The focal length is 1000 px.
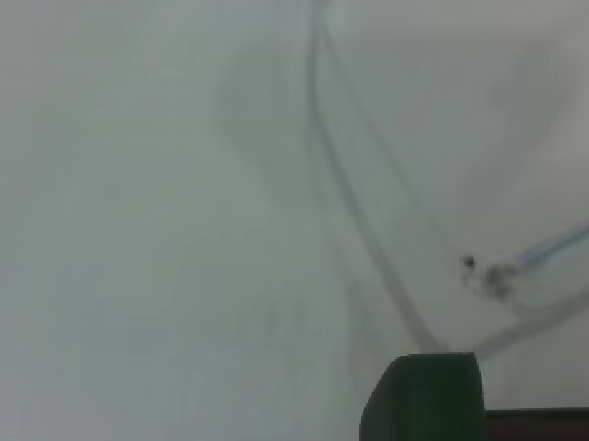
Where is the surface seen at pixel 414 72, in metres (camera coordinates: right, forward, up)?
(0.036, 0.311, 0.045)

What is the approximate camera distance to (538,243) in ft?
0.92

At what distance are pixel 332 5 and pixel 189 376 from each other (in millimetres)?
128

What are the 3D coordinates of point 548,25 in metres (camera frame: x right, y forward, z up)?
(0.074, 0.304, 0.057)

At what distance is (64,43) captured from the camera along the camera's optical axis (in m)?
0.36

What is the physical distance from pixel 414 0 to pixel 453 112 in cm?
4.2

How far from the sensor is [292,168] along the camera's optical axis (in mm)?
312

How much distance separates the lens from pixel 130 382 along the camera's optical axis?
0.30 m

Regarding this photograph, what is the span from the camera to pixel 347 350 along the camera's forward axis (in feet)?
0.94

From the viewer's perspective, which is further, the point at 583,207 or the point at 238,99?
the point at 238,99

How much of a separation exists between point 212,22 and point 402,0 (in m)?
0.06

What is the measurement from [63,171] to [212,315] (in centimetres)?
7.9

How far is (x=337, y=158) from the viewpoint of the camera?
30.8 centimetres

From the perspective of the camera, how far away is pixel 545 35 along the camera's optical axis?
11.95 inches

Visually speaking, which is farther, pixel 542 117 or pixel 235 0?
pixel 235 0

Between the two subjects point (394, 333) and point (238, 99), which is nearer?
point (394, 333)

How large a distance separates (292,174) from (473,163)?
5.4 cm

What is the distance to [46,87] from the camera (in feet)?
1.15

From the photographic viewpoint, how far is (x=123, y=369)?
30.3cm

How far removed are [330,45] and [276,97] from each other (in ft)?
0.08

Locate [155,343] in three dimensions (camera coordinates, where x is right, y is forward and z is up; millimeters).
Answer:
(-43, 304, -38)
